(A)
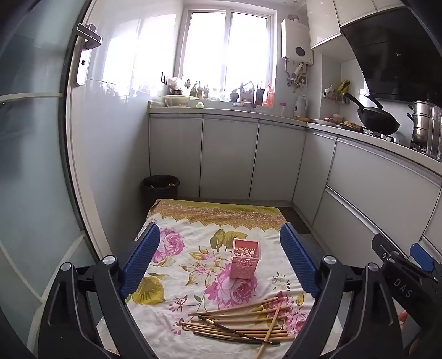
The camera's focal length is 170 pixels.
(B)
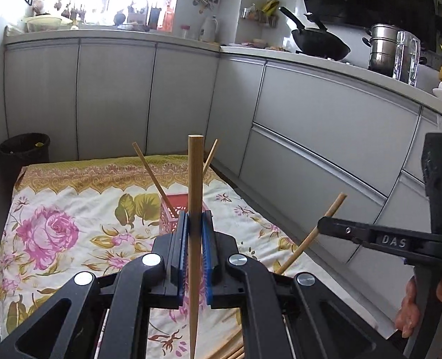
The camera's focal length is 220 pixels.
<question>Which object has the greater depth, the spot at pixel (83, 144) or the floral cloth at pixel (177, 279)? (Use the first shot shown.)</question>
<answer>floral cloth at pixel (177, 279)</answer>
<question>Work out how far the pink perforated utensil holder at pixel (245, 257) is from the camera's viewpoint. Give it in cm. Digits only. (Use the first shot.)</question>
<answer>40.3</answer>
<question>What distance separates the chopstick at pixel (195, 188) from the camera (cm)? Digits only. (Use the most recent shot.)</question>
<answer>11.7</answer>
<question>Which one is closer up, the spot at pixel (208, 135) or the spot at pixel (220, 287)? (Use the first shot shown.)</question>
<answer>spot at pixel (220, 287)</answer>
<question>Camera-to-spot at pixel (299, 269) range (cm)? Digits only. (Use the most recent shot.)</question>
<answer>41.8</answer>
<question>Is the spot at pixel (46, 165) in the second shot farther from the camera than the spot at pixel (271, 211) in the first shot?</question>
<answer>Nope</answer>
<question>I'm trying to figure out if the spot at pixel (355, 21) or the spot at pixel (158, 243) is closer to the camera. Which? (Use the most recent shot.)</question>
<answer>spot at pixel (158, 243)</answer>
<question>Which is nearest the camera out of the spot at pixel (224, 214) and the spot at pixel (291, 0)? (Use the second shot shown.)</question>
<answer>spot at pixel (224, 214)</answer>
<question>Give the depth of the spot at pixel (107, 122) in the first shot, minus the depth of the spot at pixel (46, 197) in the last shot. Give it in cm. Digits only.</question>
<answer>19.4</answer>
